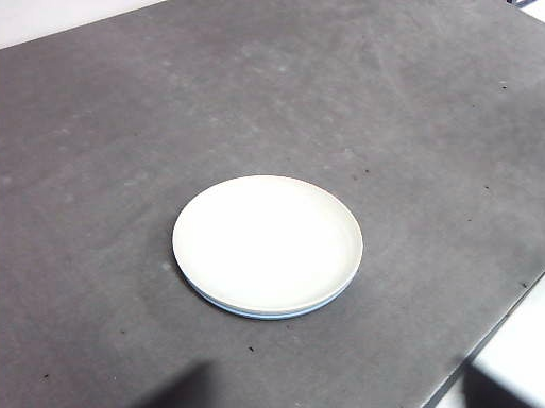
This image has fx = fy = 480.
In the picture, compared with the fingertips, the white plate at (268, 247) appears higher.
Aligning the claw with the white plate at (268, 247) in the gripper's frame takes 0.078 m left and 0.111 m down.
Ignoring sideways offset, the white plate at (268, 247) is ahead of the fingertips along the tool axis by 0.411 m.
